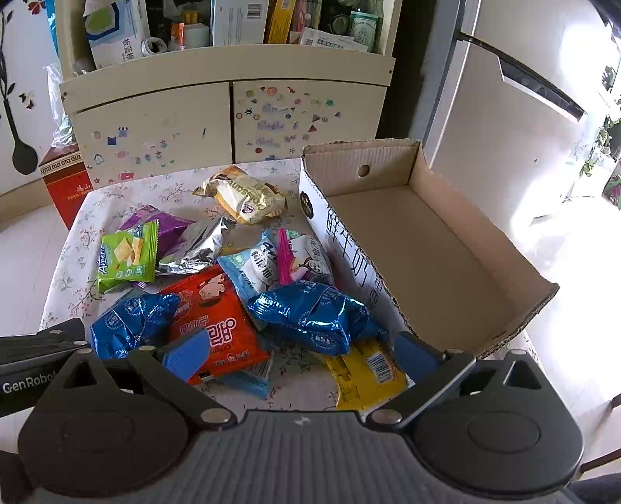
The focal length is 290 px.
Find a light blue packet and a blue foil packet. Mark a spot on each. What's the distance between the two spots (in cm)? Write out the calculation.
Light blue packet: at (248, 380), depth ≈ 22.4 cm
Blue foil packet: at (316, 316), depth ≈ 20.5 cm
Difference in the image plane ≈ 8.1 cm
Depth difference = 22.4 − 20.5 = 1.9 cm
Distance = √(difference in the image plane² + depth difference²) = √(8.1² + 1.9²) = 8.3 cm
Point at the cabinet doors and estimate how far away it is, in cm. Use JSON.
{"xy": [280, 116], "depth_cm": 42.7}
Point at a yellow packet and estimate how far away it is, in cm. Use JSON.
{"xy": [365, 374], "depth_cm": 21.8}
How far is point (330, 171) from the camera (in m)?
0.362
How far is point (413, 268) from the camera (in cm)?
32.5
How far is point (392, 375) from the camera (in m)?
0.220
